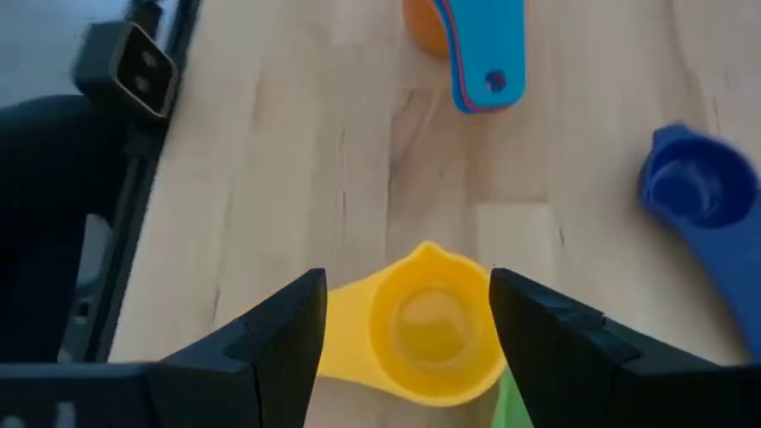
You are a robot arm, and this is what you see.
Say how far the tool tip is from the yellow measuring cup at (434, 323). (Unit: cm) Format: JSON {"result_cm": 10.0}
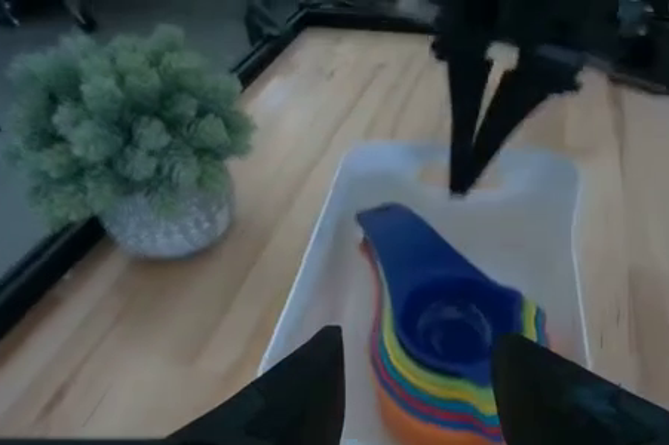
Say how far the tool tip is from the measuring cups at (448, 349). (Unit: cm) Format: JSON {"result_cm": 8.7}
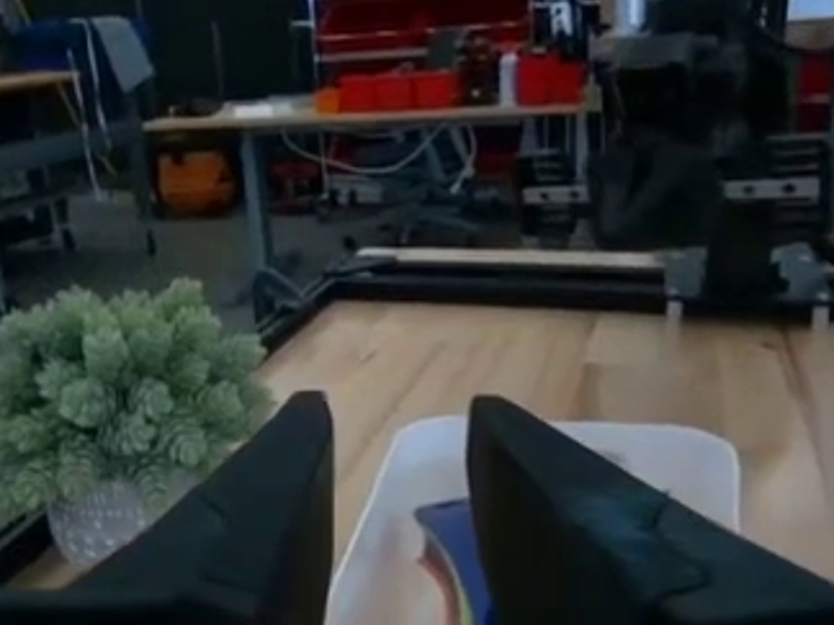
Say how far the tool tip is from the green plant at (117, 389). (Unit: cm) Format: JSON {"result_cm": 27.1}
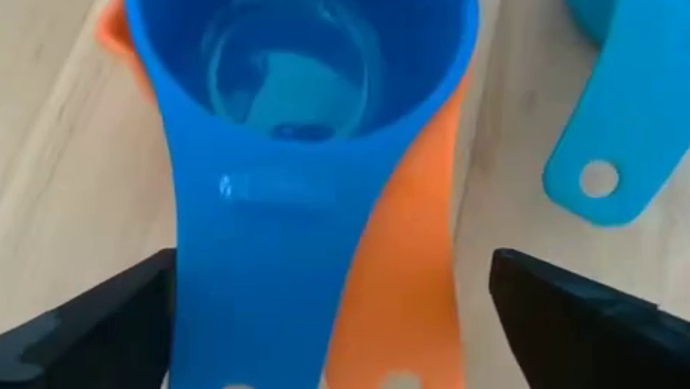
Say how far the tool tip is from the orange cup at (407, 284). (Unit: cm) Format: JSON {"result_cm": 1.5}
